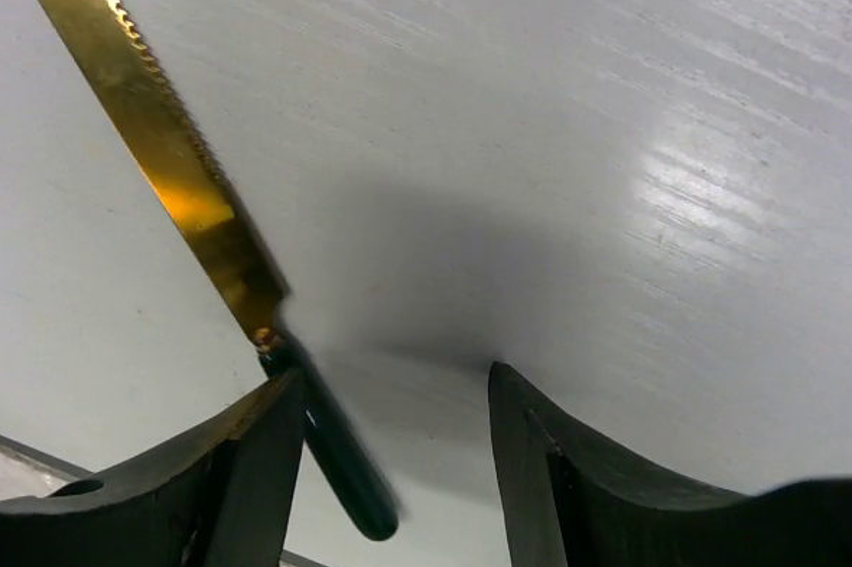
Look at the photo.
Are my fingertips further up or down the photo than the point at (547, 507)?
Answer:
up
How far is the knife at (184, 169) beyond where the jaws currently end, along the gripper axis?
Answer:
1.1 inches
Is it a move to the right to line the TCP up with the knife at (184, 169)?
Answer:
no
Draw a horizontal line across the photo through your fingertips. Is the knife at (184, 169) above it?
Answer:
yes
